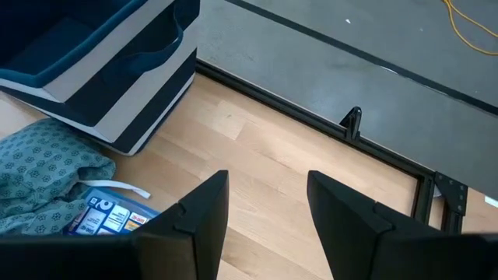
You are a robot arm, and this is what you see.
Where is the cloth @ (49, 158) left-right relative to the gripper fingers, and how far? In metres, please. left: 0.29 meters
Given the gripper's current pointing direction, how far ahead of the fingertips is the cloth @ (49, 158)? In metres, please. ~0.22 meters
